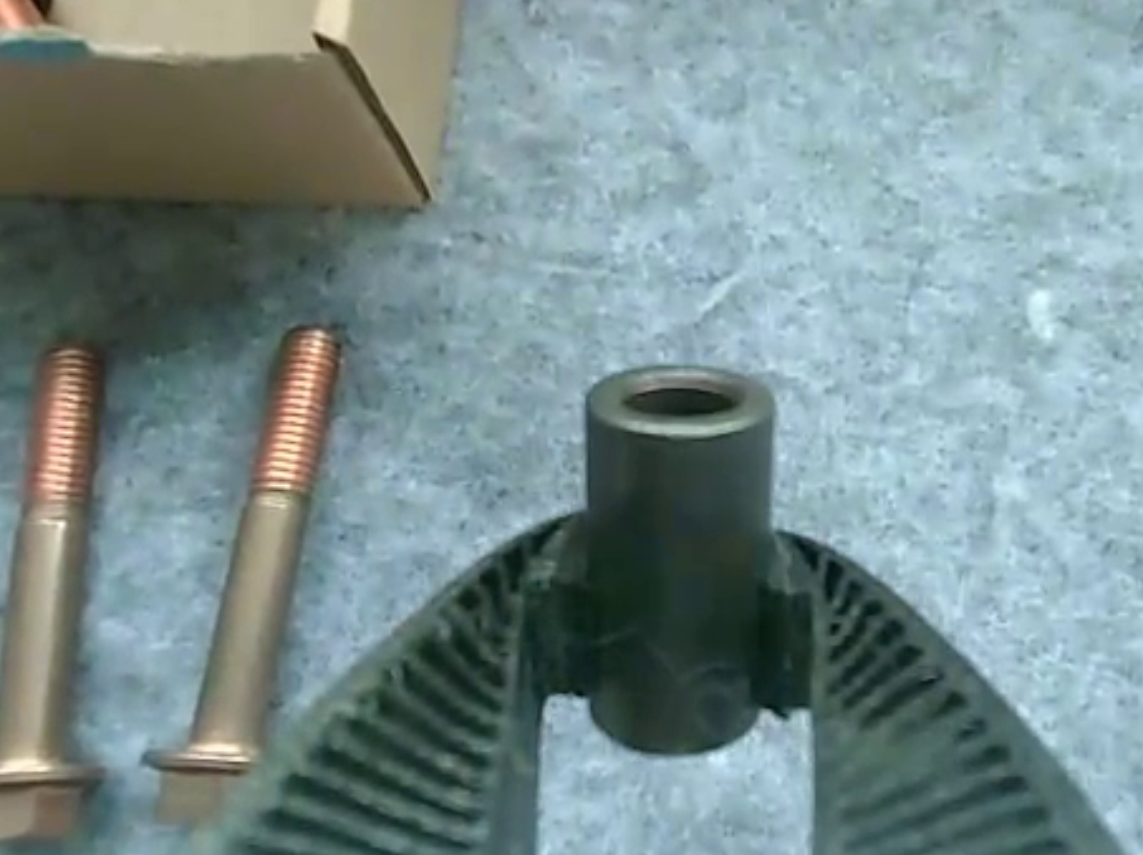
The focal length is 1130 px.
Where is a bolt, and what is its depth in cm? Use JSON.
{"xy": [246, 646], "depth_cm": 16.9}
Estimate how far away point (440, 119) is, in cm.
20.2
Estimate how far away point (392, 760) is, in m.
0.09
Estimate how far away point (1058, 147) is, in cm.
20.7
